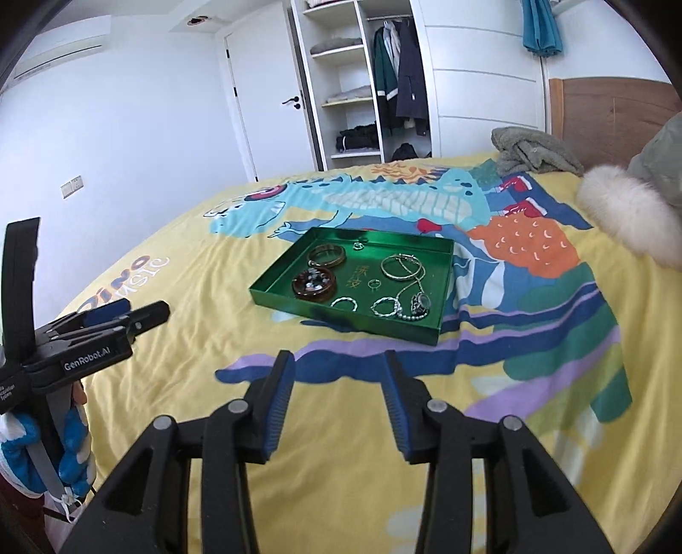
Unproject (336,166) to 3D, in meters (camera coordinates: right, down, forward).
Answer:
(-0.008, -0.851, 1.718)

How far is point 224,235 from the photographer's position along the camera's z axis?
0.69 meters

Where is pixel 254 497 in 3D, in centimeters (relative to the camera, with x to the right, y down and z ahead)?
(-8.3, 21.0, 18.9)

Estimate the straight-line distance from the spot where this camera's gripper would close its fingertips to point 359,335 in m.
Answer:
0.22

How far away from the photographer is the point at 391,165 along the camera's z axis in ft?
3.51

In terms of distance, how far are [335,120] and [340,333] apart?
1.79 m

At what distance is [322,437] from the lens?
0.792ft

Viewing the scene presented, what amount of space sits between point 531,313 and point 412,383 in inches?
12.11

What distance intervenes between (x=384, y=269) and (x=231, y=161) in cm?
247.0

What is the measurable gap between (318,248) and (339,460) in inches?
15.82

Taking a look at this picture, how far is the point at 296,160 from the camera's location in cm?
209.0

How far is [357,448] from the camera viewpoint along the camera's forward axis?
22.4 cm

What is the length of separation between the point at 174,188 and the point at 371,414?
219.9cm

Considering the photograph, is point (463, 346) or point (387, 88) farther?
point (387, 88)

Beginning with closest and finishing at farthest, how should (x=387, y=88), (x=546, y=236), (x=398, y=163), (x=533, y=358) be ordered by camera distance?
(x=533, y=358)
(x=546, y=236)
(x=398, y=163)
(x=387, y=88)

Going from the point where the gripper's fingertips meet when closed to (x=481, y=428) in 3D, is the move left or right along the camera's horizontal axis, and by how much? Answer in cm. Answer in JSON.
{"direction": "right", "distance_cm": 4.7}

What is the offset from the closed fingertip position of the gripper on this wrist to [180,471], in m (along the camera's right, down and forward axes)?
(-0.050, 0.021, -0.074)

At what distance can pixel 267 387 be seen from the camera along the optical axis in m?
0.09

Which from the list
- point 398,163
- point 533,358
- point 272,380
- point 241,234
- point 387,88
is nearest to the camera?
point 272,380

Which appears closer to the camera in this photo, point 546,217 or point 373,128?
point 546,217

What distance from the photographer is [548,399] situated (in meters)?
0.19

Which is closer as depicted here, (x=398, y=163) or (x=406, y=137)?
(x=398, y=163)

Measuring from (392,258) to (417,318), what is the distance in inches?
6.14

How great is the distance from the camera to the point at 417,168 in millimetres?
954

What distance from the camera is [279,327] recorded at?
14.99 inches

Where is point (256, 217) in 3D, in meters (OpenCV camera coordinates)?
(-0.254, -0.221, 0.779)

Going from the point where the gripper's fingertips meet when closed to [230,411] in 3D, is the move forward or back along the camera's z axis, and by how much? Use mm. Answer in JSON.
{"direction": "back", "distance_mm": 56}
